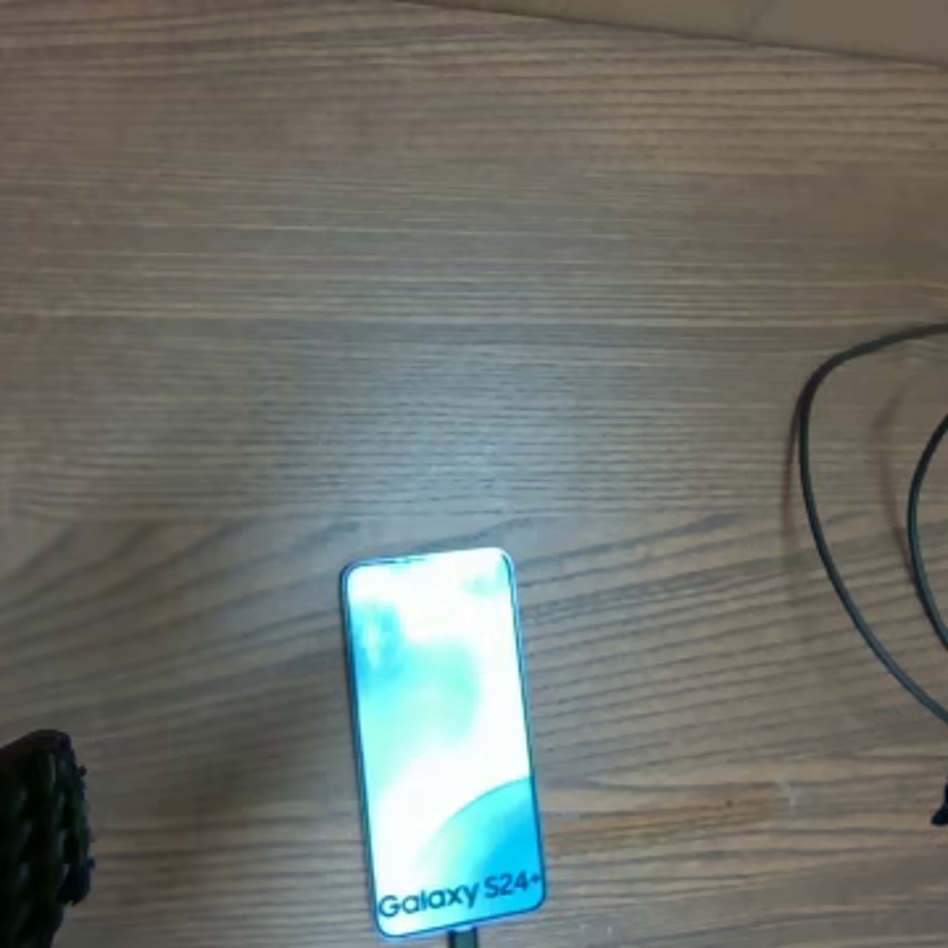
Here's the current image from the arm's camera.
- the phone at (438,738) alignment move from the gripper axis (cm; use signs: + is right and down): [-2.5, 19.1]
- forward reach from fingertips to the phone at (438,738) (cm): 21.0
